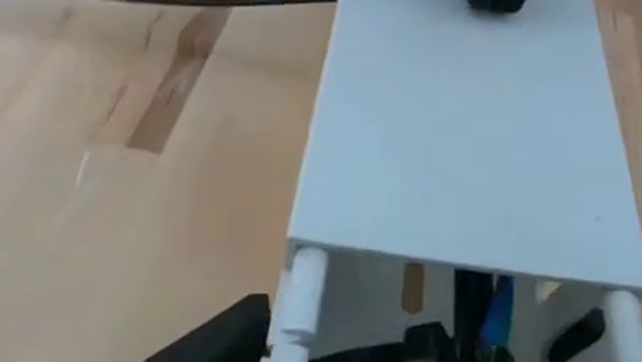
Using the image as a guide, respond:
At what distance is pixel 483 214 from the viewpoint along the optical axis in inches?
3.24

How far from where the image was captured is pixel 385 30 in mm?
107

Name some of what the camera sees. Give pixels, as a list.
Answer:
- black ziptie [408,361]

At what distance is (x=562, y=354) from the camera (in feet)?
0.29

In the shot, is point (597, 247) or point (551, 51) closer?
point (597, 247)

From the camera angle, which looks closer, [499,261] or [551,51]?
[499,261]

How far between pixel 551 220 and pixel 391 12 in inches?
2.16

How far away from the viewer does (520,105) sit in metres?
0.10

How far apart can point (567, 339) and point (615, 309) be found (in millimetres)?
16

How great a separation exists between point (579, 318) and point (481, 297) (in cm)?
1.7

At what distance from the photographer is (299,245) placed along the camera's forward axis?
0.08 m

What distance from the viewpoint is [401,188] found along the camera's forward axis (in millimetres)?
85

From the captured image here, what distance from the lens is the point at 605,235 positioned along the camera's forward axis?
0.08 meters

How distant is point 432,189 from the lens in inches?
3.34

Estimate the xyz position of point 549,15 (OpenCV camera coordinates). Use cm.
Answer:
(5.0, -3.6, 11.3)

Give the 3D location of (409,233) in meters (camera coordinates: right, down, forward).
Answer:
(0.014, 0.008, 0.080)

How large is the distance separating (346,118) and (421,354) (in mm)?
43
